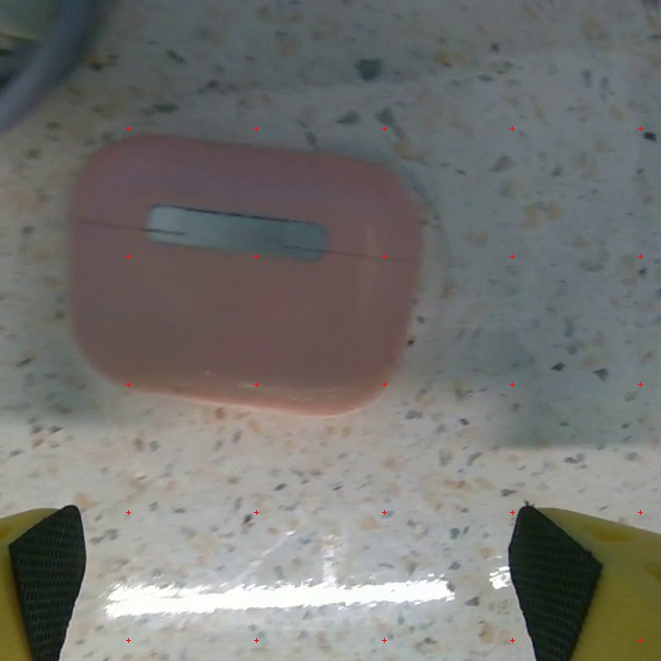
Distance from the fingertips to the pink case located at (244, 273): 1.9 in.
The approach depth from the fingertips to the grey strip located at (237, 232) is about 1.2 in.
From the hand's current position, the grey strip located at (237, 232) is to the left.
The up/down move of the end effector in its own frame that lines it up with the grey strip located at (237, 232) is 1.8 in up.
